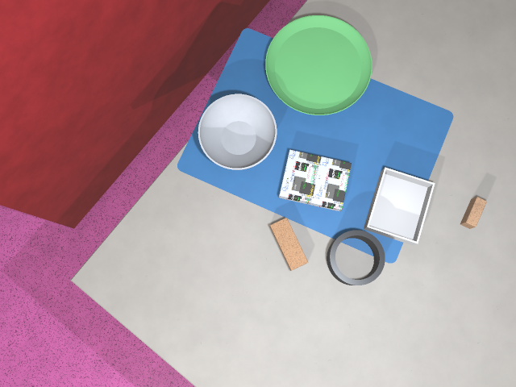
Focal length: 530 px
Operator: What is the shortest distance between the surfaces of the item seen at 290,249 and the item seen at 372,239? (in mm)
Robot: 35
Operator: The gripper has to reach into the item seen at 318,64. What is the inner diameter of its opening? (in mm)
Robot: 199
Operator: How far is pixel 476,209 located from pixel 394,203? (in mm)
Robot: 140
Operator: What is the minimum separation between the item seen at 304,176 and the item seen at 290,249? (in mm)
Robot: 35
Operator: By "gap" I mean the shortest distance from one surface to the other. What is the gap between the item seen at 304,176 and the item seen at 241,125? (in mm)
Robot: 33
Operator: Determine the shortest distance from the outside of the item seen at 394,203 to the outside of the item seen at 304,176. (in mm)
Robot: 50
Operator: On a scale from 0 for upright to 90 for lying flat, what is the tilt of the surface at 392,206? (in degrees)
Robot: 90
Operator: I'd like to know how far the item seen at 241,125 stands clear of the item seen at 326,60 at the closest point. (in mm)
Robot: 40
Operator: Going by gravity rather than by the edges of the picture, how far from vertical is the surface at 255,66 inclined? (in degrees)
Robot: 90
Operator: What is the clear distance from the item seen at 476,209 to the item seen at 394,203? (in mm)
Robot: 71
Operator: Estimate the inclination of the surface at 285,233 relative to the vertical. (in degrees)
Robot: 90
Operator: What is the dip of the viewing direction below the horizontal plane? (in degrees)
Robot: 80
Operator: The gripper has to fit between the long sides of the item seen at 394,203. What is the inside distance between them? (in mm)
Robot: 87
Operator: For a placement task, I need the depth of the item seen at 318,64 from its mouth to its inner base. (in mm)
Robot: 14
